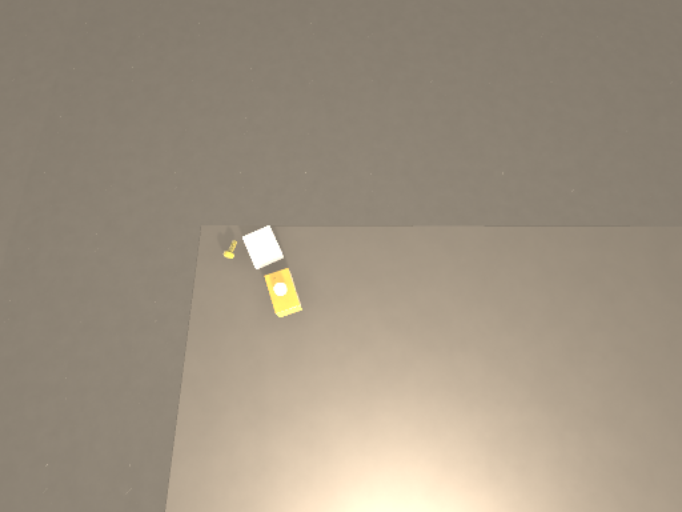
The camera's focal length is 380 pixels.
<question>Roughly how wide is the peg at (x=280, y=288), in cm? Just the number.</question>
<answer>2.7</answer>
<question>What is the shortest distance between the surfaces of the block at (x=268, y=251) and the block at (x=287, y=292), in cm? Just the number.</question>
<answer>3.8</answer>
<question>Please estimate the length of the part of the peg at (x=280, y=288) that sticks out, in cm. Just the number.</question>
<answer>1.1</answer>
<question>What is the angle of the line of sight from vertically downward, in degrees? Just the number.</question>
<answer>18</answer>
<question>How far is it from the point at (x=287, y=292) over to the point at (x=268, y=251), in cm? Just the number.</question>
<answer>12.5</answer>
